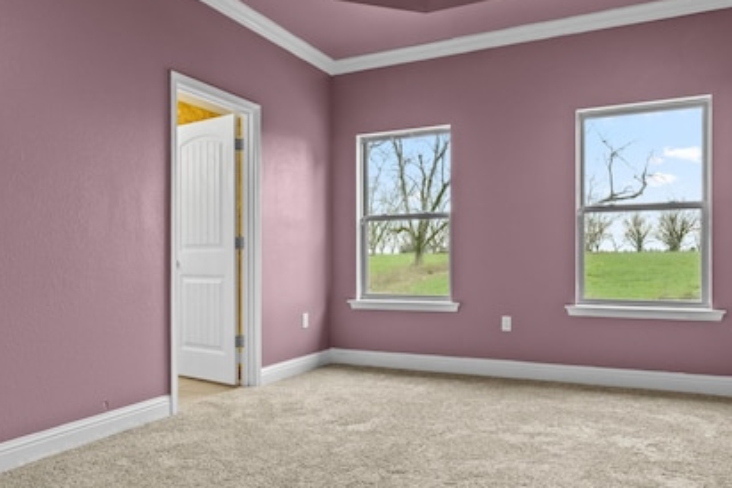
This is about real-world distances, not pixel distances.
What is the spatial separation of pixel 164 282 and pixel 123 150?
793 millimetres

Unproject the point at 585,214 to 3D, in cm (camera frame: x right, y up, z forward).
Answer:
(164, 22, 432)

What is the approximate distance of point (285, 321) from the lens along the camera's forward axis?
4.55 meters

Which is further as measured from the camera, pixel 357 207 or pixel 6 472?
pixel 357 207

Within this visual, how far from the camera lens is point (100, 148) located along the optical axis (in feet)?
9.94

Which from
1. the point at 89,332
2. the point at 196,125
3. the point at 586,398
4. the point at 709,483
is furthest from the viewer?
the point at 196,125

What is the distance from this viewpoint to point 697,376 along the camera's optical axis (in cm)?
391

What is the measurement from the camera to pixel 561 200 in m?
4.33

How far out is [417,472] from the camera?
2.43m

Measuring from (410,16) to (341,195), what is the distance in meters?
1.61

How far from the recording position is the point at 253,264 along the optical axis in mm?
4212

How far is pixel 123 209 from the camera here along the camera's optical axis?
316cm

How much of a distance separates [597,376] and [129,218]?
3370 millimetres

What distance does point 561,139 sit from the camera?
4.36 metres

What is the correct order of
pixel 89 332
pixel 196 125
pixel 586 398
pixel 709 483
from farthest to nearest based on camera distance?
pixel 196 125 > pixel 586 398 > pixel 89 332 > pixel 709 483

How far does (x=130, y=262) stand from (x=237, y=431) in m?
1.11

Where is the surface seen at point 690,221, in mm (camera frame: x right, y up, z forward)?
(2265, 151, 4026)

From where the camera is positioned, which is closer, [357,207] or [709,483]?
[709,483]

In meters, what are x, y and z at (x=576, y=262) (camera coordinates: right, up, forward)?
(1.57, -0.14, 4.28)

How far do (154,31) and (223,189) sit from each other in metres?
1.26

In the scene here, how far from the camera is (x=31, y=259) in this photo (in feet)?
8.73

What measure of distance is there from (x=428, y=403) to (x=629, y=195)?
7.01 feet

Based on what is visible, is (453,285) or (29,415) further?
(453,285)
